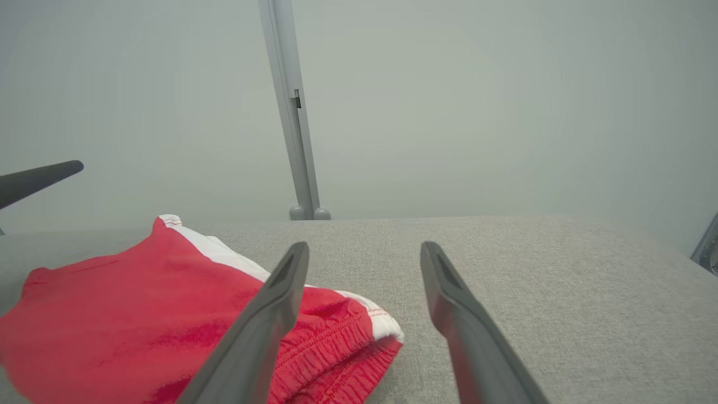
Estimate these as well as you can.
Need depth of point (75,15) from the camera. Say it as you would aloud. Answer: twenty inches
is the vertical metal post seen at (295,123) closer than 10 inches to the camera Answer: no
How far is point (303,161) from me, looking through this camera? Say it as you would aloud. Answer: twenty-five inches
